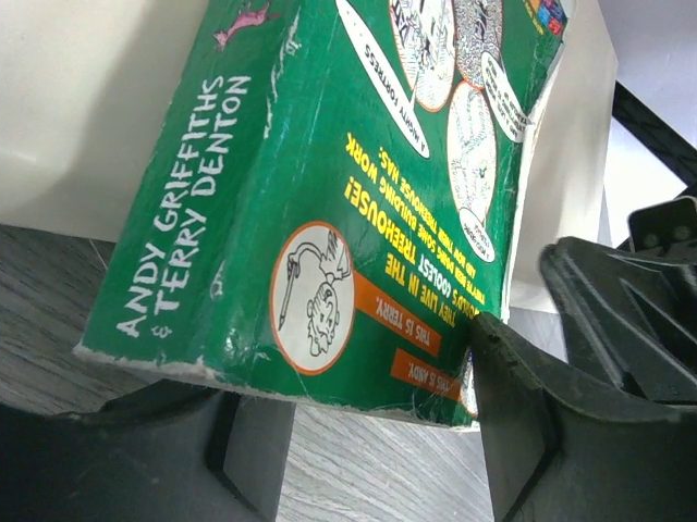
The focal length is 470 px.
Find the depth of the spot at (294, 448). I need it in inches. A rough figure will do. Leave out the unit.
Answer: 7
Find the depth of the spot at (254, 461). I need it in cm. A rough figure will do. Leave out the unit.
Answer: 10
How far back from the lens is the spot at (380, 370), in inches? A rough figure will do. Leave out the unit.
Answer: 4
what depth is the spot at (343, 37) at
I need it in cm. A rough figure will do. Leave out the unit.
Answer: 9
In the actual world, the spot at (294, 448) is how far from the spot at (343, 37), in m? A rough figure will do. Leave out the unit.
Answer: 0.14
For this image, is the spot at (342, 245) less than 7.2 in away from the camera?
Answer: Yes
